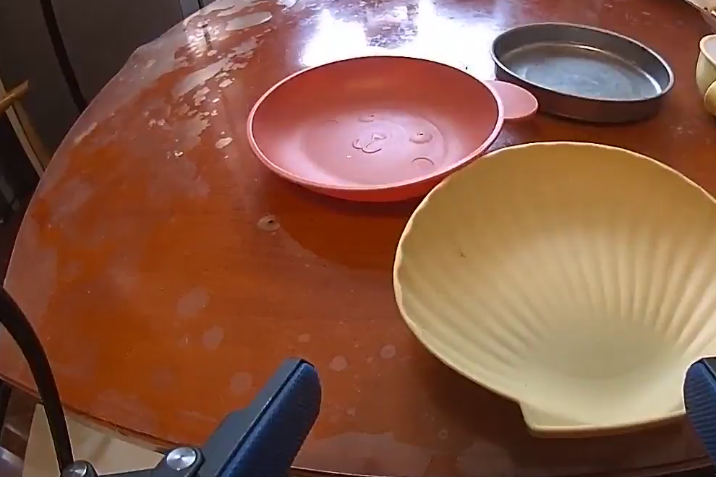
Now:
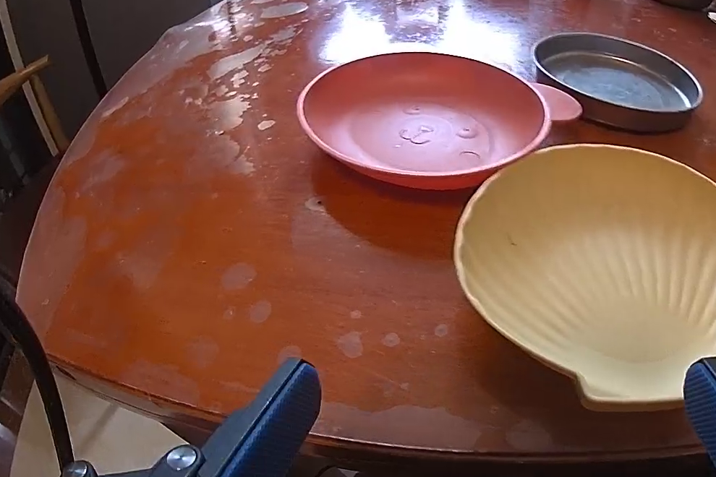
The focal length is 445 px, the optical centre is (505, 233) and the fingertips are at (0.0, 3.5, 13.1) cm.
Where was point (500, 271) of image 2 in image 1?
[446, 288]
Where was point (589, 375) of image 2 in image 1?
[537, 401]
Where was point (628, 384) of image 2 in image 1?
[583, 408]
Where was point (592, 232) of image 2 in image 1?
[550, 237]
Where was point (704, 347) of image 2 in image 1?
[673, 357]
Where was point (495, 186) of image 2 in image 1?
[440, 196]
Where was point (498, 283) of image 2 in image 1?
[444, 301]
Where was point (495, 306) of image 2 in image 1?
[439, 327]
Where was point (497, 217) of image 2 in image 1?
[443, 229]
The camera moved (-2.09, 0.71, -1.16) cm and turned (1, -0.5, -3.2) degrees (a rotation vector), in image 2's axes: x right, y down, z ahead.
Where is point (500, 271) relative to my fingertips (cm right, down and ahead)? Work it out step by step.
In image 1: (446, 288)
Lens distortion: small
Without the rotation = (446, 288) rotated by (-1, 0.5, 3.2) degrees = (447, 293)
Disparity in x = 447 − 500 = -53 px
Pixels from centre = 447 − 505 = -58 px
Depth = (focal length × move right − pixels from centre × move ahead) / disparity = (445 × (-2.09) − (-58) × (-1.16)) / (-53) = (-930.05 − 67.28) / (-53) = -997.33 / (-53) = 18.8 cm
Right of the camera = (x − centre x) × depth / focal length = (500 − 505) × 18.8 / 445 = -0.2 cm
Down from the camera = (y − centre y) × depth / focal length = (271 − 233) × 18.8 / 445 = 1.6 cm
Offset = (right, down, depth) − fingertips = (-0.2, 1.6, 18.8) − (0.0, 3.5, 13.1) = (-0.2, -1.9, 5.7) cm
Would the fingertips close on that exact spot? no
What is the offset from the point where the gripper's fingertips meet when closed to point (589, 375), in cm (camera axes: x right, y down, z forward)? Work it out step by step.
In image 1: (537, 401)
Lens distortion: small
Without the rotation = (537, 401) rotated by (-1, 0.5, 3.2) degrees = (531, 412)
Disparity in x = 531 − 589 = -58 px
Pixels from centre = 531 − 505 = 26 px
Depth = (focal length × move right − pixels from centre × move ahead) / disparity = (445 × (-2.09) − 26 × (-1.16)) / (-58) = (-930.05 − (-30.16)) / (-58) = -899.89 / (-58) = 15.5 cm
Right of the camera ≈ 3.1 cm
Down from the camera ≈ 5.2 cm
Offset = (right, down, depth) − fingertips = (3.1, 5.2, 15.5) − (0.0, 3.5, 13.1) = (3.1, 1.7, 2.4) cm
Would the fingertips close on that exact spot? no
